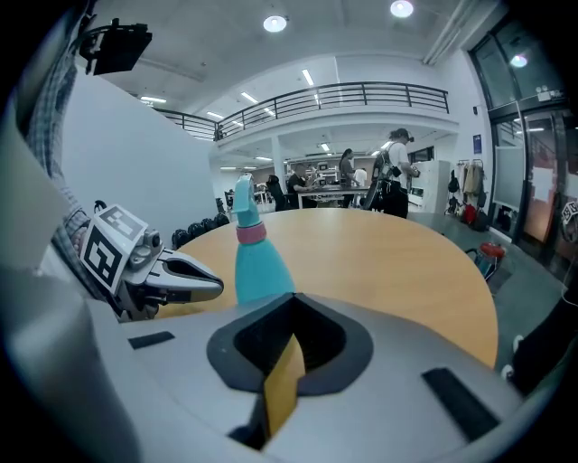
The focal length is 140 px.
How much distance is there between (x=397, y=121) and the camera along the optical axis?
2.472 metres

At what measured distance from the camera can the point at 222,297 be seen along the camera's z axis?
0.217 m

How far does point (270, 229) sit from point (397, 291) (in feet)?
1.582

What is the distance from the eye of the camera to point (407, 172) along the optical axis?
125.5 cm

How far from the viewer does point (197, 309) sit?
7.49 inches

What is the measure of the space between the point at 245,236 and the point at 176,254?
170 mm

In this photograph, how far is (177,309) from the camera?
184mm

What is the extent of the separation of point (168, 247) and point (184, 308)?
172.0 centimetres

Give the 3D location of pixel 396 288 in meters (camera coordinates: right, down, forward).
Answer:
(0.174, 0.099, 0.183)

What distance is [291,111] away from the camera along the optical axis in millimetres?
3530

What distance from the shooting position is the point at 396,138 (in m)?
1.258

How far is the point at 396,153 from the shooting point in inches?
48.11

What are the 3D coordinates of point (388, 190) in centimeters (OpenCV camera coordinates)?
(121.4, -47.2, 147.2)

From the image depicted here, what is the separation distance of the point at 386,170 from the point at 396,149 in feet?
0.971

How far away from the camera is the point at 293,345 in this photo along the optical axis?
13.5cm

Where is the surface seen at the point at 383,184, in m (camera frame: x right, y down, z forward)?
(1.158, -0.557, 1.499)
